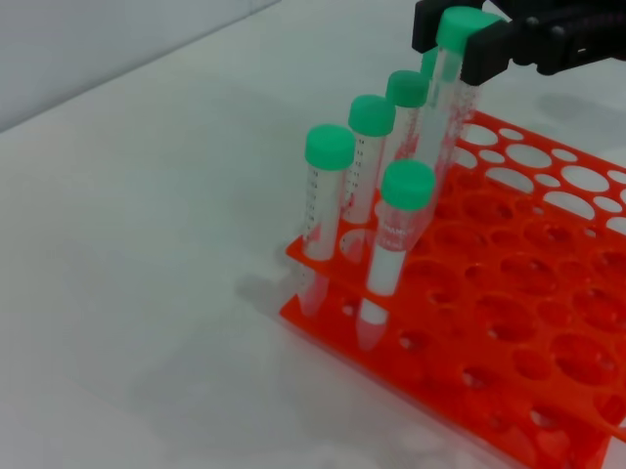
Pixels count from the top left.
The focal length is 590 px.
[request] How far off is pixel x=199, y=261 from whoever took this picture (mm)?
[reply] Close to 351 mm.
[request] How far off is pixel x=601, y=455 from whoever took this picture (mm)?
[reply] Close to 266 mm.
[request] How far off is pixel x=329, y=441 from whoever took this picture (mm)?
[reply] Close to 273 mm.
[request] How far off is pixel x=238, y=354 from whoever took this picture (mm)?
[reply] Close to 304 mm.
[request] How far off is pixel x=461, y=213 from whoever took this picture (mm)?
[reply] Close to 328 mm.
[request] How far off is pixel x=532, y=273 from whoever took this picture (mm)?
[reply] Close to 304 mm.
